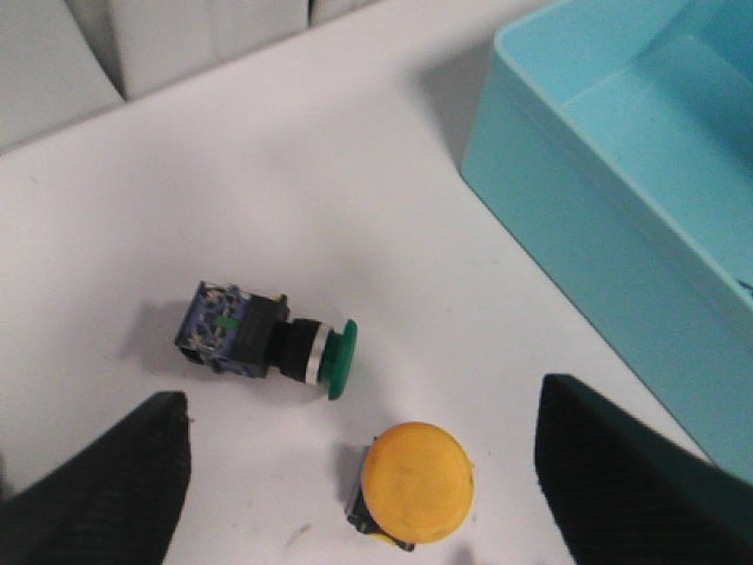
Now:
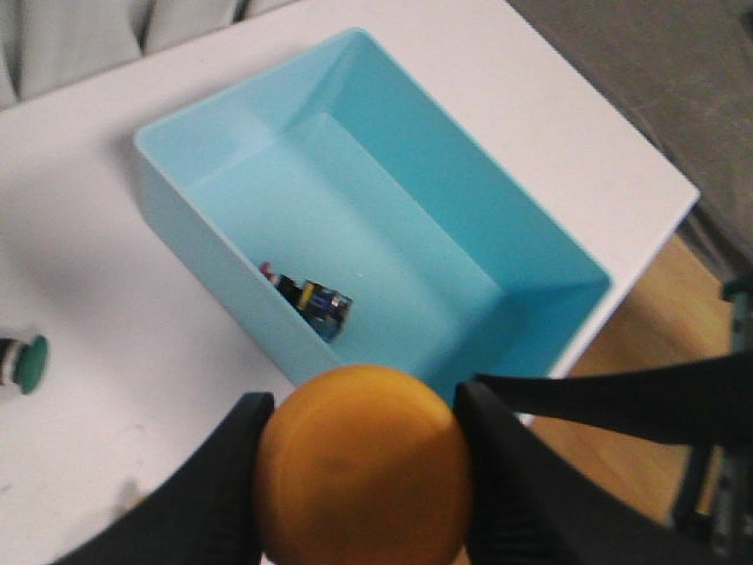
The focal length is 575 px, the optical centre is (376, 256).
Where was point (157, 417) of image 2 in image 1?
[487, 450]
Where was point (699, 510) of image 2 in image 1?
out of view
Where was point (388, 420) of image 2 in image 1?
moved
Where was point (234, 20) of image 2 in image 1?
out of view
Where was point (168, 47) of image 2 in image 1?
out of view
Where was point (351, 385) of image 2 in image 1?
moved
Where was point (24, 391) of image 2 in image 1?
[331, 394]
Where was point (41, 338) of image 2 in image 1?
[352, 323]
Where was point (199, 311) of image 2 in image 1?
[533, 304]
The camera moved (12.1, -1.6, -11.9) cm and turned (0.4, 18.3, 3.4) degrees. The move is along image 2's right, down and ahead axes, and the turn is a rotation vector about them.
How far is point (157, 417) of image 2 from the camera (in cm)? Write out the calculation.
Match in image 1: (487, 450)
Lens distortion: small
With the camera's turn undone = (487, 450) rotated by (-0.4, -18.3, -3.4) degrees = (313, 451)
Shift in x = 313 - 157 = 156 px
Pixels from centre = 313 - 376 = -63 px
Depth = (focal length * move right - pixels from centre * move ahead) / shift = (575 * 12.1 - (-63) * (-11.9)) / 156 = (6957.5 - 749.7) / 156 = 6207.8 / 156 = 39.8 cm
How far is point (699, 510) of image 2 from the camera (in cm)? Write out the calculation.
Match in image 1: out of view, so can't triangulate
Depth ~ 17.2 cm
